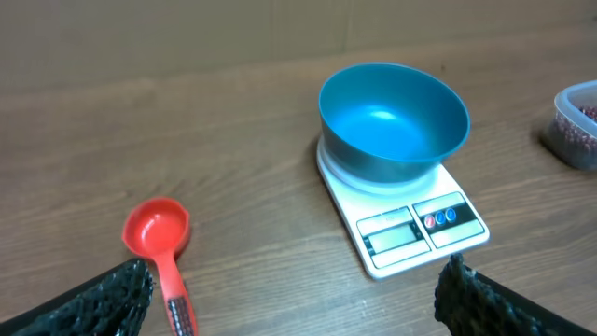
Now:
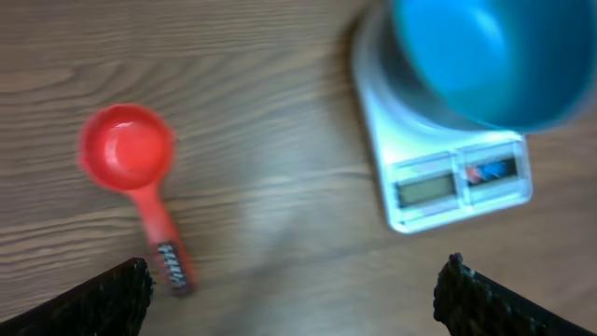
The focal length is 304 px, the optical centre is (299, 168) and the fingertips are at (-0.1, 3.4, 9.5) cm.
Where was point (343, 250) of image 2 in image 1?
[334, 301]
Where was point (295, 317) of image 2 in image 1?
out of view
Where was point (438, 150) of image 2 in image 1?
[395, 207]
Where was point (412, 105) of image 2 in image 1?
[360, 175]
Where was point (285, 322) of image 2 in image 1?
out of view
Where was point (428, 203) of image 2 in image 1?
[399, 249]
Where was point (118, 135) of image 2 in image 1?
[150, 222]
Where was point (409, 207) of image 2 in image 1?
[383, 254]
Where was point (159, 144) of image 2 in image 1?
[178, 225]
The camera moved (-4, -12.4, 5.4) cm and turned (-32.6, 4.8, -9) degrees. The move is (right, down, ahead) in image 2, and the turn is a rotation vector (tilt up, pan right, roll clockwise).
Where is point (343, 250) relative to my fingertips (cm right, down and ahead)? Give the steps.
Match in image 1: (334, 301)
Lens distortion: small
Corrected for the turn = (334, 301) rotated by (32.6, -4.8, 9) degrees = (300, 122)
Disparity in y = 122 - 250 = -128 px
Pixels from centre = 122 - 168 = -46 px
Depth = (focal length × move down - pixels from centre × move ahead) / disparity = (304 × (-12.4) - (-46) × 5.4) / (-128) = (-3769.6 - (-248.4)) / (-128) = -3521.2 / (-128) = 27.5 cm
Right of the camera = (x - centre x) × depth / focal length = (343 - 299) × 27.5 / 304 = 4.0 cm
Down from the camera = (y - centre y) × depth / focal length = (250 - 168) × 27.5 / 304 = 7.4 cm
From the fingertips = (right, down, depth) - fingertips = (4.0, 7.4, 27.5) - (-0.1, 3.4, 9.5) = (4.1, 4.0, 18.0) cm
Between the fingers? no
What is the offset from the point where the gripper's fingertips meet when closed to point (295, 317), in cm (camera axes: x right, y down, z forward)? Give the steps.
Match in image 1: out of view, so can't triangulate
Depth by eye ≈ 26.0 cm
Right of the camera = (x - centre x) × depth / focal length = (295 - 299) × 26.0 / 304 = -0.3 cm
Down from the camera = (y - centre y) × depth / focal length = (317 - 168) × 26.0 / 304 = 12.7 cm
From the fingertips = (right, down, depth) - fingertips = (-0.3, 12.7, 26.0) - (-0.1, 3.4, 9.5) = (-0.2, 9.3, 16.5) cm
Between the fingers? no
